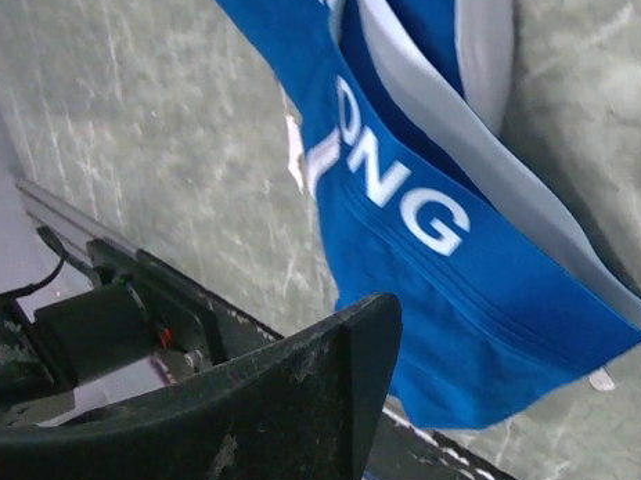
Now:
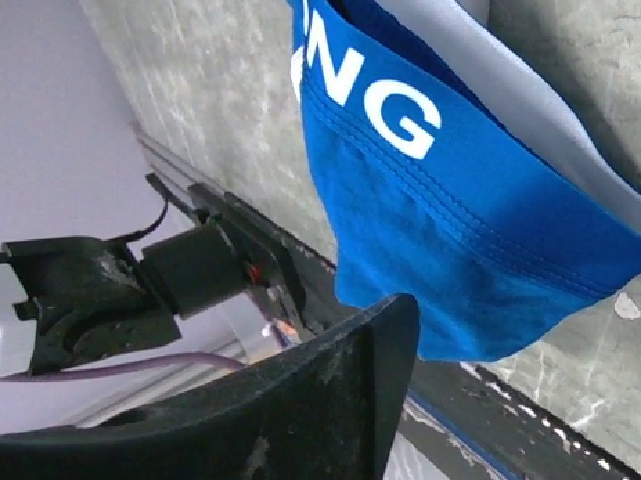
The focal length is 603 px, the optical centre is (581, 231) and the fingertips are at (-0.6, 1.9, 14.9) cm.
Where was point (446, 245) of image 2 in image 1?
[463, 328]
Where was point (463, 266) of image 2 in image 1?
[476, 346]
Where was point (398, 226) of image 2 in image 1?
[419, 310]
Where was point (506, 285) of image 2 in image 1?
[510, 363]
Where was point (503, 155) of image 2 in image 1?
[522, 256]
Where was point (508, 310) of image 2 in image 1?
[509, 384]
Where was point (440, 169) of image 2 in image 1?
[465, 265]
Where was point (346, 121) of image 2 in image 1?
[381, 219]
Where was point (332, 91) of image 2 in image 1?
[373, 194]
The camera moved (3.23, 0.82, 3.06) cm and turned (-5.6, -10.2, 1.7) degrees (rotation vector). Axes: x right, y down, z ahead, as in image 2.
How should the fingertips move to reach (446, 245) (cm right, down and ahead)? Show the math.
Match in image 1: (463, 328)
Lens distortion: small
Without the rotation = (463, 328) rotated by (5.6, 10.2, -1.7) degrees = (575, 269)
Parallax in x = 575 - 446 = 129 px
Pixels from centre = 575 - 581 = -6 px
Depth = (focal length · move right - pixels from centre · move ahead) / parallax = (603 · 3.23 - (-6) · 3.06) / 129 = (1947.69 - (-18.36)) / 129 = 1966.05 / 129 = 15.2 cm
Right of the camera = (x - centre x) · depth / focal length = (446 - 581) · 15.2 / 603 = -3.4 cm
Down from the camera = (y - centre y) · depth / focal length = (245 - 231) · 15.2 / 603 = 0.4 cm
Offset = (right, down, depth) - fingertips = (-3.4, 0.4, 15.2) - (-0.6, 1.9, 14.9) = (-2.8, -1.5, 0.3) cm
Between the fingers? maybe
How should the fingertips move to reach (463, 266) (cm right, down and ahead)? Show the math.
Match in image 1: (476, 346)
Lens distortion: small
Without the rotation = (476, 346) rotated by (5.6, 10.2, -1.7) degrees = (588, 286)
Parallax in x = 588 - 463 = 125 px
Pixels from centre = 588 - 581 = 7 px
Depth = (focal length · move right - pixels from centre · move ahead) / parallax = (603 · 3.23 - 7 · 3.06) / 125 = (1947.69 - 21.42) / 125 = 1926.27 / 125 = 15.4 cm
Right of the camera = (x - centre x) · depth / focal length = (463 - 581) · 15.4 / 603 = -3.0 cm
Down from the camera = (y - centre y) · depth / focal length = (266 - 231) · 15.4 / 603 = 0.9 cm
Offset = (right, down, depth) - fingertips = (-3.0, 0.9, 15.4) - (-0.6, 1.9, 14.9) = (-2.4, -1.0, 0.5) cm
Between the fingers? maybe
